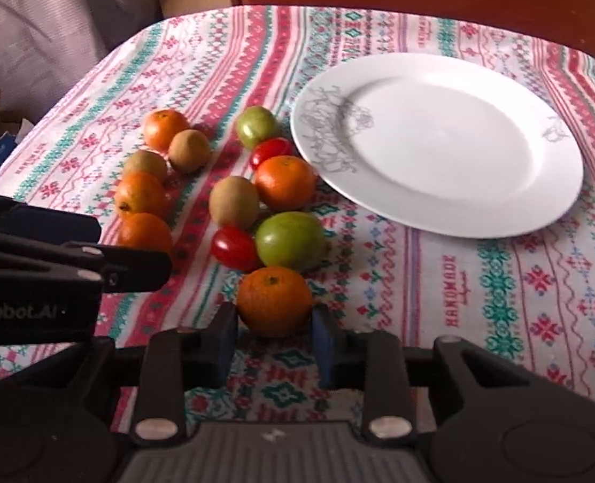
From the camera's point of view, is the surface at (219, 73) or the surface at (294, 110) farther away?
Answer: the surface at (219, 73)
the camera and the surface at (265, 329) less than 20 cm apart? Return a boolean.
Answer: true
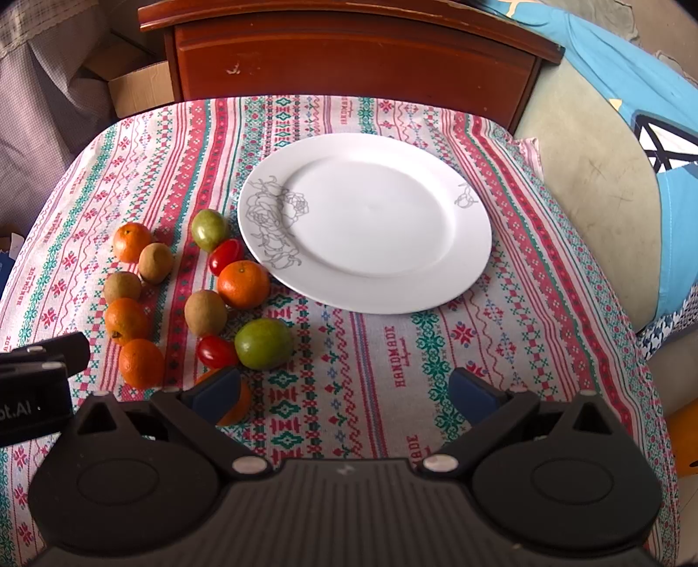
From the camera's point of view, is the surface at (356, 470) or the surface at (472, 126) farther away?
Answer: the surface at (472, 126)
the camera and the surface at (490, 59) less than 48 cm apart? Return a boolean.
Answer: true
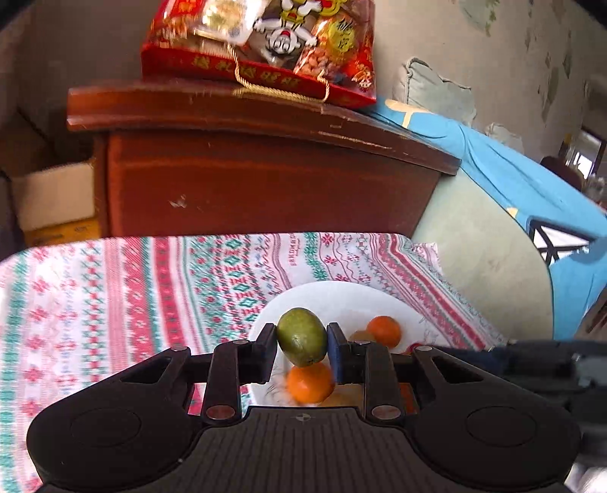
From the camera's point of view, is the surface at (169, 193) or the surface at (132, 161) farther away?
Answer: the surface at (169, 193)
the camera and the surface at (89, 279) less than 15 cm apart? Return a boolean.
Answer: false
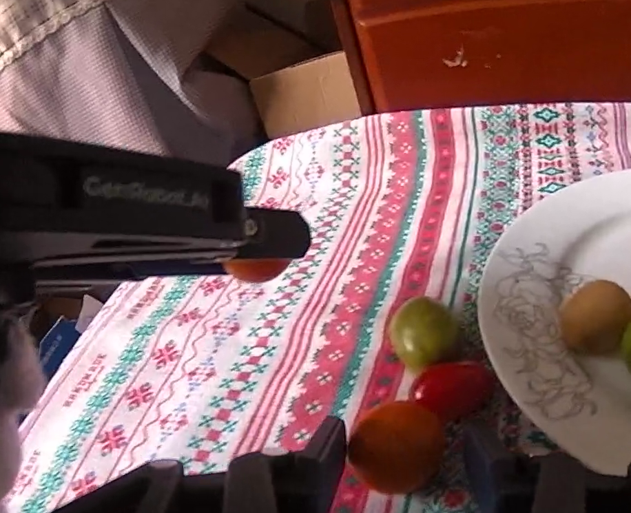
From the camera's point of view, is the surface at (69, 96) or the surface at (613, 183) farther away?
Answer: the surface at (69, 96)
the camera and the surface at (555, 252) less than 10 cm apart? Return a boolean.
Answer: false
